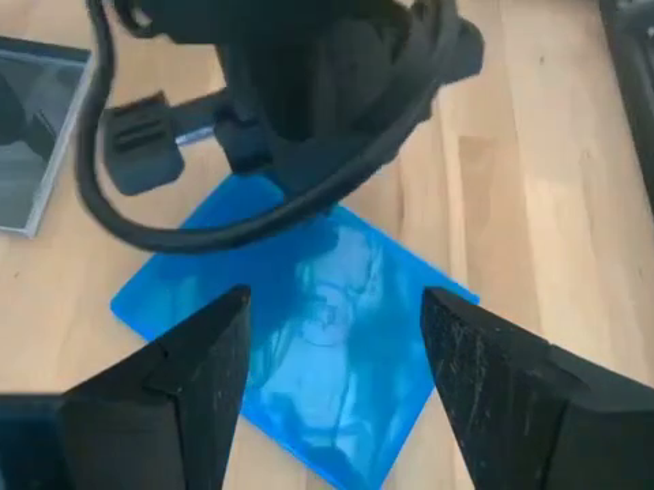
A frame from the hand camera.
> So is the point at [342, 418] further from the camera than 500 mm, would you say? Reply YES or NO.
NO
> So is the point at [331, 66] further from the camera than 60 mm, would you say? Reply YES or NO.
YES
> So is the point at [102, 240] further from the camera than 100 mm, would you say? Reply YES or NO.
YES
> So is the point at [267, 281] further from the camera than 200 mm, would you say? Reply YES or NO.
YES
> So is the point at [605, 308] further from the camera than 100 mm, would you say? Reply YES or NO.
YES
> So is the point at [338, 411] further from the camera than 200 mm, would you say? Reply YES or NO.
YES
